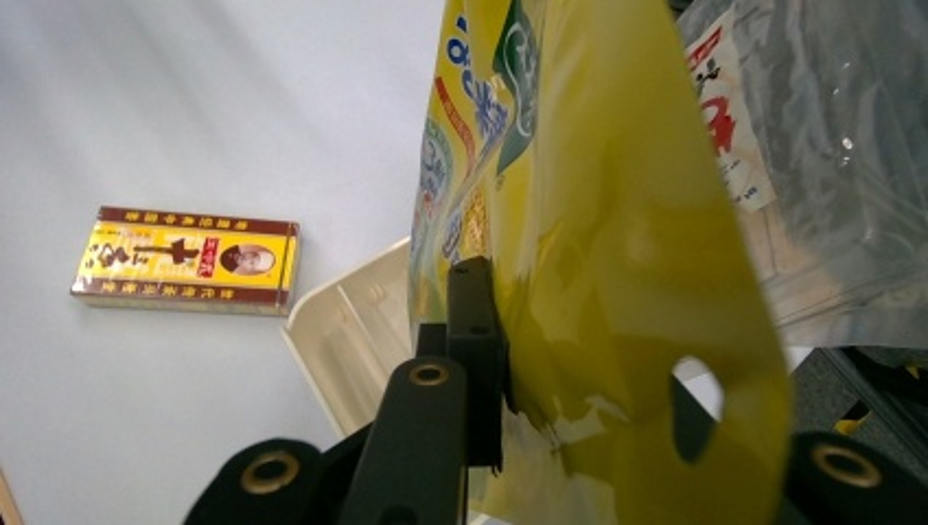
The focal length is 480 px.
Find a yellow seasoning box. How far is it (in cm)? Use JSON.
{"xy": [165, 259], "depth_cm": 29.1}
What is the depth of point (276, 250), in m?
0.307
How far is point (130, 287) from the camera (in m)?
0.280
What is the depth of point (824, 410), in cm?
114.9
